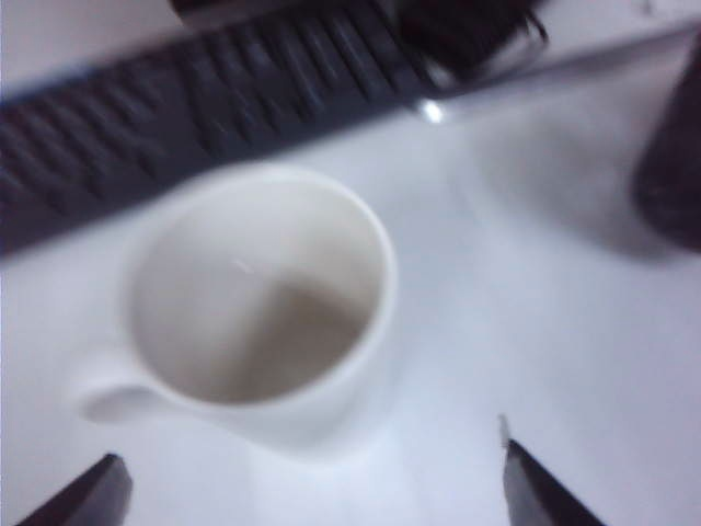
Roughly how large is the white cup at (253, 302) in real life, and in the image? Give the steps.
True size ≈ 8.2 cm
Opposite edges: (126, 281), (387, 325)
Size in pixels = √((387 − 126)² + (325 − 281)²) = 265 px
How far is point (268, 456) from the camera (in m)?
0.24
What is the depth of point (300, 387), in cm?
25.1
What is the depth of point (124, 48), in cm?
40.2
